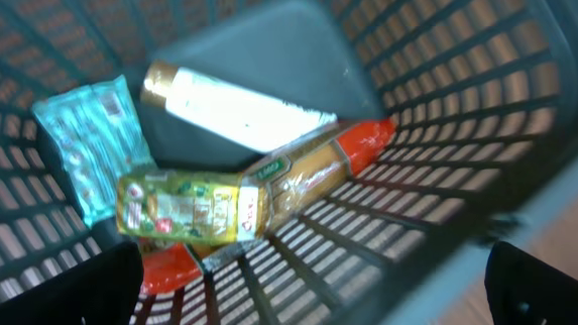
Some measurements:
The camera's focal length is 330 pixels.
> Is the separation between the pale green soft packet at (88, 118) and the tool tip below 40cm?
Yes
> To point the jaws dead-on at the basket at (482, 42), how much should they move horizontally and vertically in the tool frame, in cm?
Right by 14.3cm; up by 3.0cm
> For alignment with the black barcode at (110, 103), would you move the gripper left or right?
Left
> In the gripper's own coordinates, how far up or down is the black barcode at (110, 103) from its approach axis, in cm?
Down by 3.2cm
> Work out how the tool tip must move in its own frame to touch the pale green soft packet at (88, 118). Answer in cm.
Left by 21.0cm; down by 4.2cm; forward by 21.8cm
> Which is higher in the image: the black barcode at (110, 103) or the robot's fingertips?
The black barcode at (110, 103)
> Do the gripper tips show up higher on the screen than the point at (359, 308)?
Yes
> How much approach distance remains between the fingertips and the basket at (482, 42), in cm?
20.6cm
